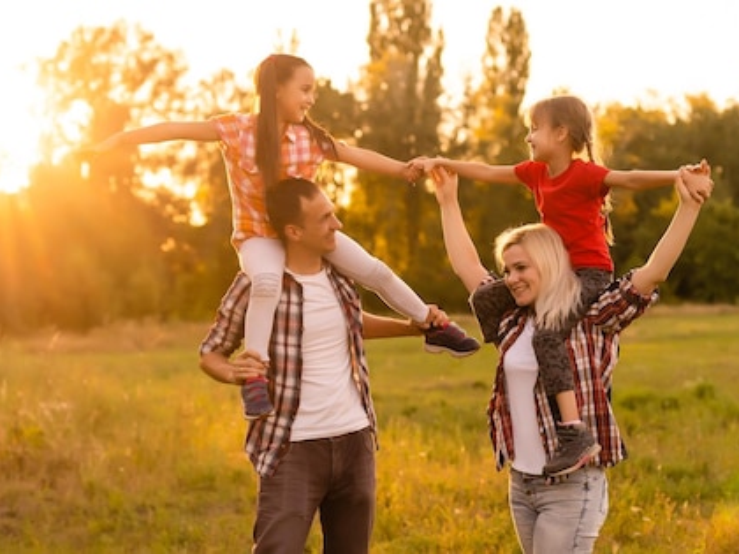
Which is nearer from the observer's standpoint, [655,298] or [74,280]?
[655,298]

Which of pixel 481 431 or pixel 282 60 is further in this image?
pixel 481 431

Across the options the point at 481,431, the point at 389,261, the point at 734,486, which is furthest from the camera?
the point at 389,261

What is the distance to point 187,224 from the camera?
1958 inches

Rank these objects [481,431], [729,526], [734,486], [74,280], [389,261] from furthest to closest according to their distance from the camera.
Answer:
[389,261], [74,280], [481,431], [734,486], [729,526]

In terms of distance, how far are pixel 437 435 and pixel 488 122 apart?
133ft

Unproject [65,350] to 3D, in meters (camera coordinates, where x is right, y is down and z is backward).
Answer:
(-8.10, 1.98, -35.76)

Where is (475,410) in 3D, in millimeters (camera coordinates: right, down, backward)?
(1357, 1706, -16797)

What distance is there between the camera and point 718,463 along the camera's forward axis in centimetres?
1155

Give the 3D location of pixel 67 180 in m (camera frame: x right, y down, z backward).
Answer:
(-10.00, -3.21, -44.36)

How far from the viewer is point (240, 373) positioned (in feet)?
15.5

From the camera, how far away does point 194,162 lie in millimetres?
49380

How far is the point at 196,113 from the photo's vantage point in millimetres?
51014

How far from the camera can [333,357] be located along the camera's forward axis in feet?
16.0

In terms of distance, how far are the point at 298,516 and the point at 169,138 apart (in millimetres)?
1529

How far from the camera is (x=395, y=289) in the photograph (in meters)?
5.19

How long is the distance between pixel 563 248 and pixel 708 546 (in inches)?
164

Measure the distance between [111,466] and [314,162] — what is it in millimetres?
7372

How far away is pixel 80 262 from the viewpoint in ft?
144

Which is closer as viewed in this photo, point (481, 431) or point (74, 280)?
point (481, 431)

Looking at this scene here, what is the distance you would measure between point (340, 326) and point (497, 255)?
0.64m

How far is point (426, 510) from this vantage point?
9.76 meters

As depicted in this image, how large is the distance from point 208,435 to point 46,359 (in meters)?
4.52
